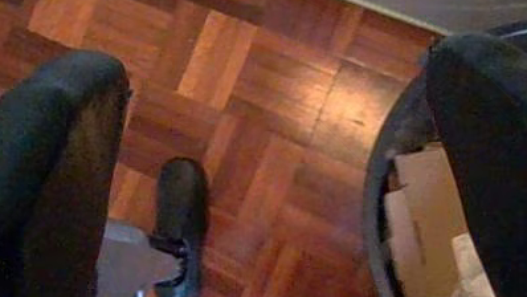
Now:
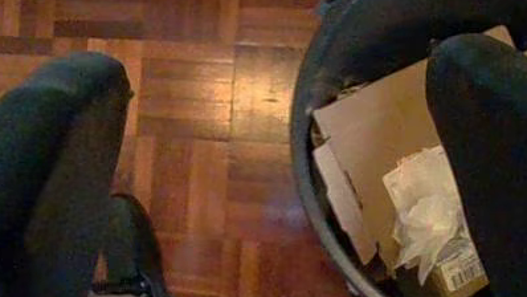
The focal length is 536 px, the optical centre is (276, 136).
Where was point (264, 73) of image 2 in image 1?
[361, 94]
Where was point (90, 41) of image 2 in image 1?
[211, 13]
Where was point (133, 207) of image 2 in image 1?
[197, 176]
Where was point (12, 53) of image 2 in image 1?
[141, 1]
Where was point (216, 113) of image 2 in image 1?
[302, 116]
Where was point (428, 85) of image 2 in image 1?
on the gripper
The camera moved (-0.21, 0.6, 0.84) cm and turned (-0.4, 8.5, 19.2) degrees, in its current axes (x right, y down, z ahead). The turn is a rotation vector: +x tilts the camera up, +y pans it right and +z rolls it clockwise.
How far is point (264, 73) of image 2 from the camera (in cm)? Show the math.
In image 1: (361, 94)
Lens distortion: small
Without the rotation = (361, 94) rotated by (0.4, -8.5, -19.2) degrees = (263, 78)
Disparity in y = 78 - 73 = 5 px, too small to triangulate
Estimated depth ~ 66.8 cm
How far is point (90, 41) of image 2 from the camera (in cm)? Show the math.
In image 1: (211, 13)
Lens distortion: small
Without the rotation = (211, 13) rotated by (0.4, -8.5, -19.2) degrees = (90, 48)
Disparity in y = 48 - 41 = 7 px, too small to triangulate
Estimated depth ~ 69.0 cm
